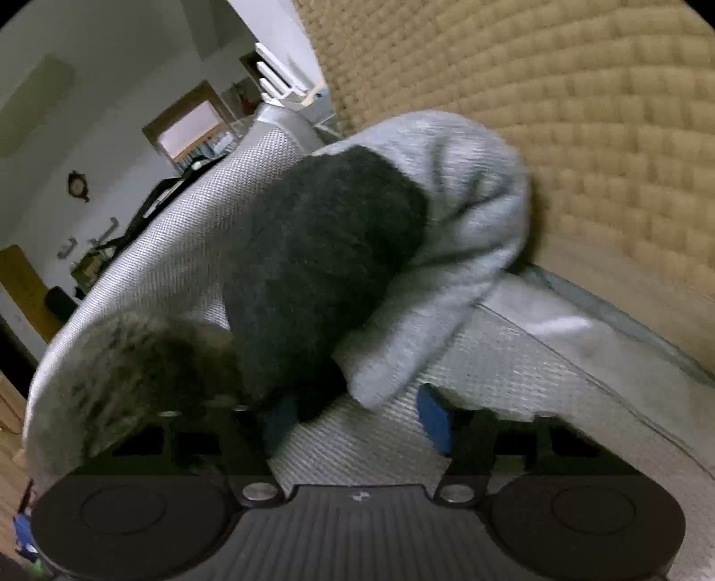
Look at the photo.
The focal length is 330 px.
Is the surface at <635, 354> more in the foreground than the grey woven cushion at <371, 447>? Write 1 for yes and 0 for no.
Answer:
1
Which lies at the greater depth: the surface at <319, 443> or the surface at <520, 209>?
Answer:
The surface at <319, 443>.
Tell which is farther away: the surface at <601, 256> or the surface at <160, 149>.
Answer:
The surface at <160, 149>.
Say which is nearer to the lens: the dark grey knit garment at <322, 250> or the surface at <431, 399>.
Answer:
The surface at <431, 399>.
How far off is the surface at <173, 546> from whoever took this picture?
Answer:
3.9 cm.
